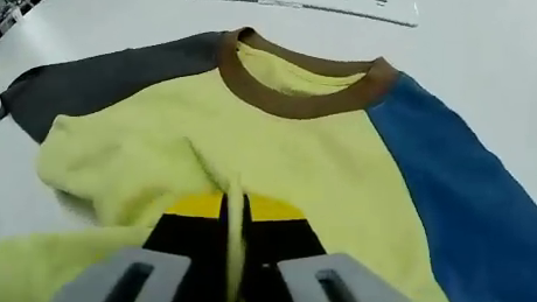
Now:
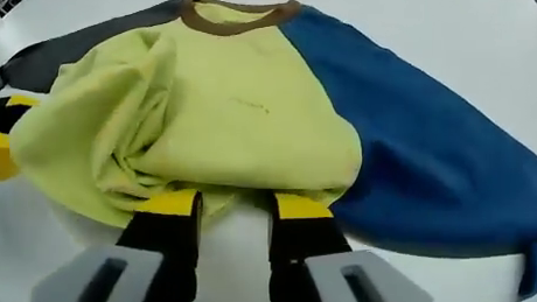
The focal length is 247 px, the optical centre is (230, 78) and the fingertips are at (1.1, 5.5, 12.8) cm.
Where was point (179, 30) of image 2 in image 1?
[217, 95]
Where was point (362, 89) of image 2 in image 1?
[464, 228]
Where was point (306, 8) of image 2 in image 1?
[403, 79]
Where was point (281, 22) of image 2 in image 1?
[371, 103]
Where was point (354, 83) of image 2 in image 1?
[456, 218]
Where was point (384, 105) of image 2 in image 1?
[486, 255]
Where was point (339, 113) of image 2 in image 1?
[435, 276]
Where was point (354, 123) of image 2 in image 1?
[450, 292]
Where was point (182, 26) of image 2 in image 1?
[221, 86]
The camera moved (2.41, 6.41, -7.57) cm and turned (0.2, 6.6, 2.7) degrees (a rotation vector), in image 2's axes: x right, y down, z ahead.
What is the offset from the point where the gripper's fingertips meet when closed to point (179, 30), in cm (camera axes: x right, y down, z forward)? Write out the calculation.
In image 1: (217, 95)
Lens distortion: small
Corrected for the turn = (217, 95) rotated by (-0.2, -6.6, -2.7) degrees = (189, 97)
Shift in y = 97 − 30 = 67 px
Pixels from centre = 97 − 78 = 19 px
Depth = (focal length × move down − pixels from centre × move ahead) ÷ shift = (247 × 6.41 − 19 × (-7.57)) ÷ 67 = (1583.27 − (-143.83)) ÷ 67 = 1727.1 ÷ 67 = 25.8 cm
Right of the camera ≈ -5.5 cm
Down from the camera ≈ -5.1 cm
From the fingertips = (right, down, depth) − fingertips = (-5.5, -5.1, 25.8) − (1.1, 5.5, 12.8) = (-6.6, -10.6, 13.0) cm
Between the fingers? no
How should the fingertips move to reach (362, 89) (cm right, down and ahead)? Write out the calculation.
In image 1: (464, 228)
Lens distortion: too large to triangulate
Depth ≈ 15.2 cm
Right of the camera ≈ 9.0 cm
Down from the camera ≈ 0.7 cm
From the fingertips = (right, down, depth) − fingertips = (9.0, 0.7, 15.2) − (1.1, 5.5, 12.8) = (7.9, -4.8, 2.4) cm
Between the fingers? no
